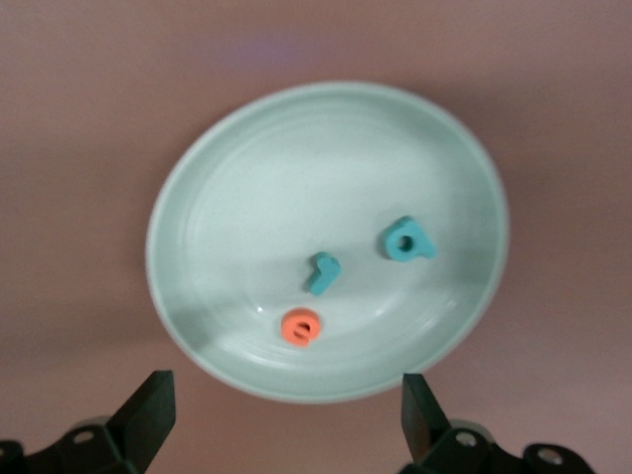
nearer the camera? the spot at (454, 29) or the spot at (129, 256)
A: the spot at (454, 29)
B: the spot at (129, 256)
A

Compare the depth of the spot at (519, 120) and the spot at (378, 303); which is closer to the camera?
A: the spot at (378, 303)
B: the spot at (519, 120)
B

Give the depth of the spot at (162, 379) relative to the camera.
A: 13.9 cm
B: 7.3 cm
A

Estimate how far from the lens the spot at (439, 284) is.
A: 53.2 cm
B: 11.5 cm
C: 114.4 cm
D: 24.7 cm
D

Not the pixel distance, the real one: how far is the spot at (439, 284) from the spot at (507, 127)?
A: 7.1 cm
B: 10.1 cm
B

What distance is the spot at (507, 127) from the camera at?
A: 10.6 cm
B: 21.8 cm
B

